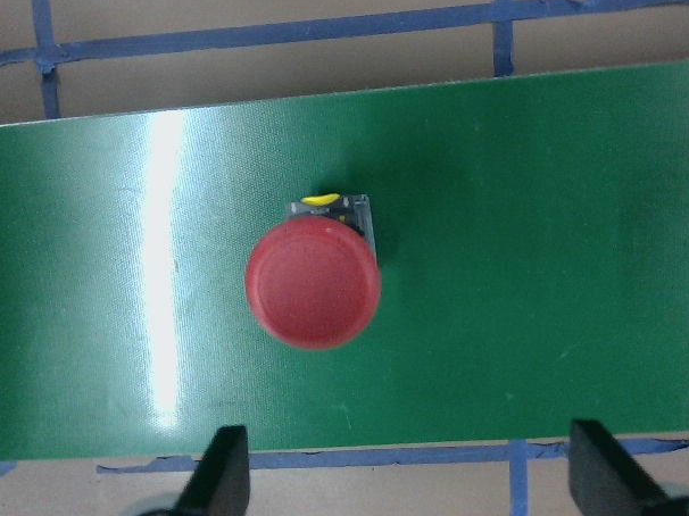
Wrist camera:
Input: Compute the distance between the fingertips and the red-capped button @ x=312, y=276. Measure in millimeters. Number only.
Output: 58
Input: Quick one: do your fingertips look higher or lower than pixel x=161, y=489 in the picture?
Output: higher
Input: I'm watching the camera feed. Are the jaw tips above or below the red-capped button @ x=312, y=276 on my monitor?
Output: below
